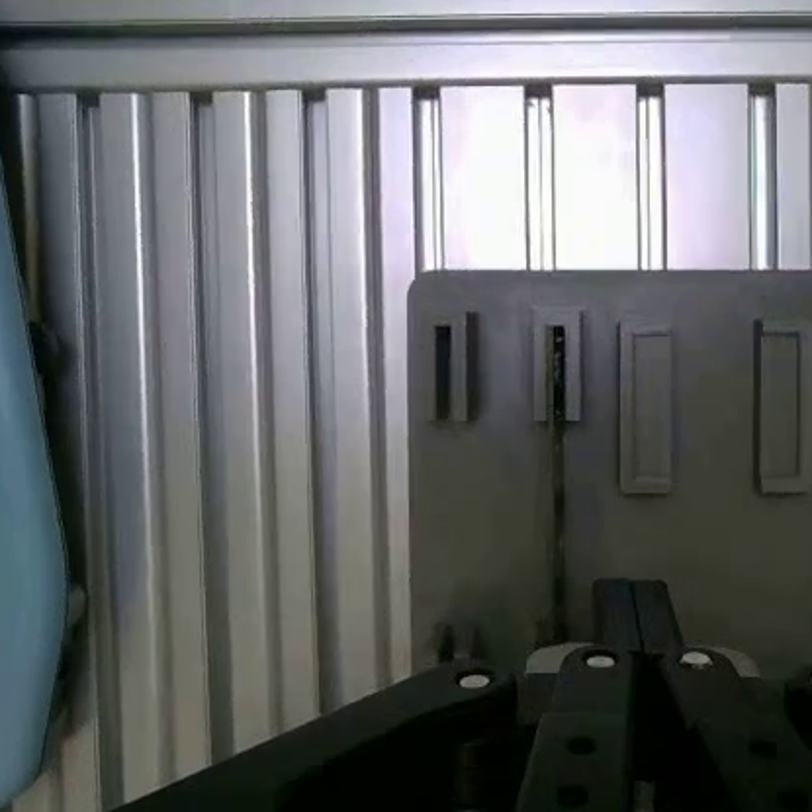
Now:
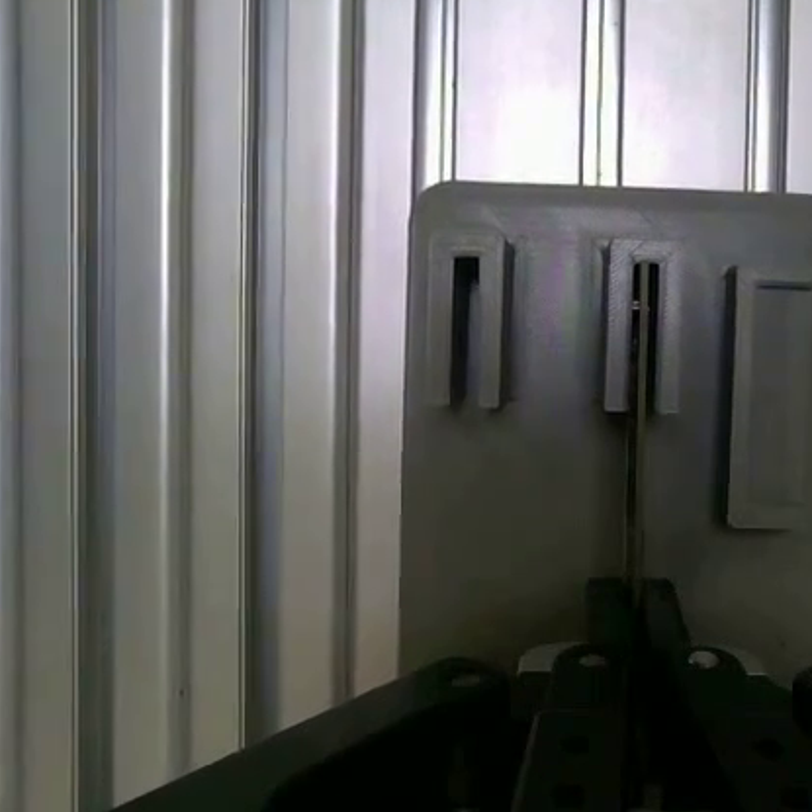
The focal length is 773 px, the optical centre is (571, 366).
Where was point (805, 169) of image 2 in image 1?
[674, 251]
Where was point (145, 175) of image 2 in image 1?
[238, 269]
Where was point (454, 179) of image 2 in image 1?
[439, 267]
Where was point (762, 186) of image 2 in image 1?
[646, 263]
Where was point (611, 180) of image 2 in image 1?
[544, 263]
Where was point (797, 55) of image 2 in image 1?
[667, 174]
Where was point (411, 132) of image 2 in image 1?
[410, 235]
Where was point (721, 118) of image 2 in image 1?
[616, 218]
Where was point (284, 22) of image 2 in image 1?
[325, 165]
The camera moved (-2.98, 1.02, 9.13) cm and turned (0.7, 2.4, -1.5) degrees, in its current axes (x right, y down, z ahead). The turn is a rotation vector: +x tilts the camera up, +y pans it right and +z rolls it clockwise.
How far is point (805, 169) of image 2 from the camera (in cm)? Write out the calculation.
Match in image 1: (674, 251)
Lens distortion: small
Corrected for the turn = (674, 251) rotated by (-0.7, -2.4, 1.5) degrees = (644, 263)
Shift in x = 644 - 805 = -161 px
Pixels from centre = 644 - 571 = 73 px
Depth = (focal length * move right - pixels from centre * move ahead) / shift = (773 * (-2.98) - 73 * 9.13) / (-161) = (-2303.54 - 666.49) / (-161) = -2970.03 / (-161) = 18.4 cm
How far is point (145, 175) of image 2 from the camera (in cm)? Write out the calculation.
Match in image 1: (238, 269)
Lens distortion: small
Corrected for the turn = (238, 269) rotated by (-0.7, -2.4, 1.5) degrees = (202, 268)
Shift in y = 268 - 175 = 93 px
Pixels from centre = 268 - 366 = -98 px
Depth = (focal length * move down - pixels from centre * move ahead) / shift = (773 * 1.02 - (-98) * 9.13) / 93 = (788.46 - (-894.74)) / 93 = 1683.2 / 93 = 18.1 cm
